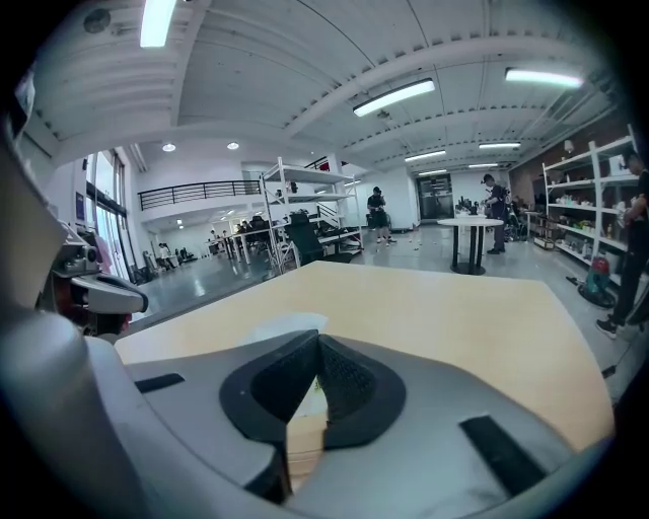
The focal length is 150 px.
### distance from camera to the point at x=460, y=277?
About 0.39 meters

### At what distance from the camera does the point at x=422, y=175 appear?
About 4.54 meters

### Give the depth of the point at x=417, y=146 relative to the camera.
About 3.31 meters

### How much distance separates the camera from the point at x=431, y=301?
About 0.33 meters

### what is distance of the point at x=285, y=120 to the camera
About 2.01 meters

